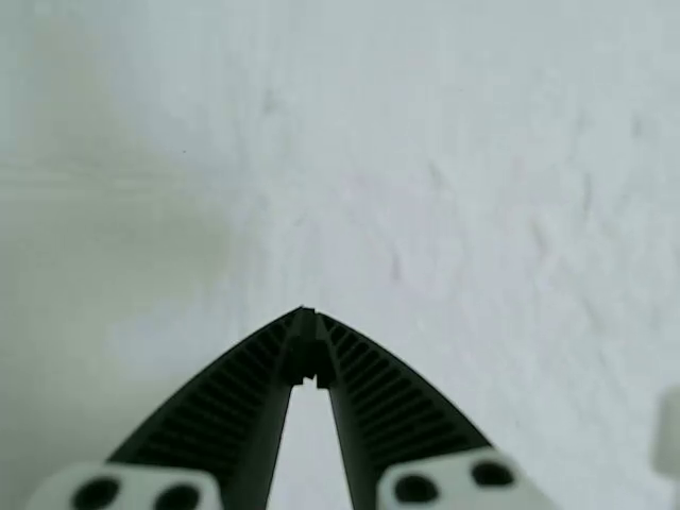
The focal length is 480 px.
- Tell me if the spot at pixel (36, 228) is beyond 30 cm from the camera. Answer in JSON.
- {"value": false}
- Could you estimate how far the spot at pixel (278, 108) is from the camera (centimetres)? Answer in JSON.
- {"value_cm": 19.4}
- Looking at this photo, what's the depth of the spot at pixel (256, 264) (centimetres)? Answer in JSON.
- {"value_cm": 19.4}
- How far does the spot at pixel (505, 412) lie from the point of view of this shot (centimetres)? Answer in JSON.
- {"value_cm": 18.5}
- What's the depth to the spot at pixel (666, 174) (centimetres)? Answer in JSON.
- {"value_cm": 18.0}
